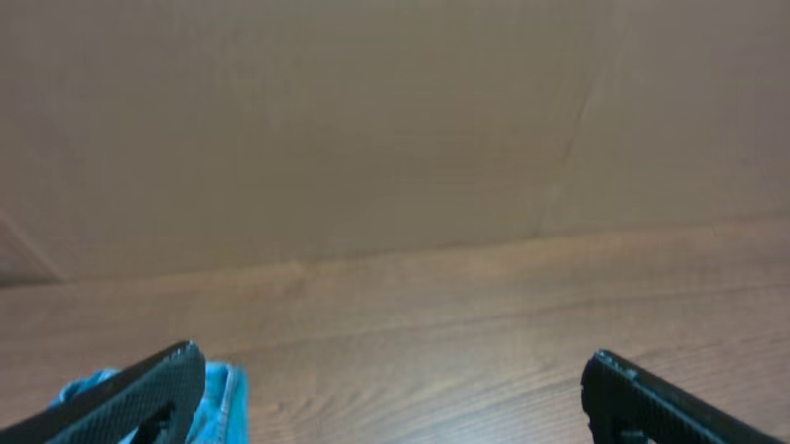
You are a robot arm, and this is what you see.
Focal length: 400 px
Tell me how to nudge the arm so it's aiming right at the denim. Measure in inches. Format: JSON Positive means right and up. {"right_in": -8.0, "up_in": -12.2}
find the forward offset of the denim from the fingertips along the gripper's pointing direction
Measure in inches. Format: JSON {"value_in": 9.2}
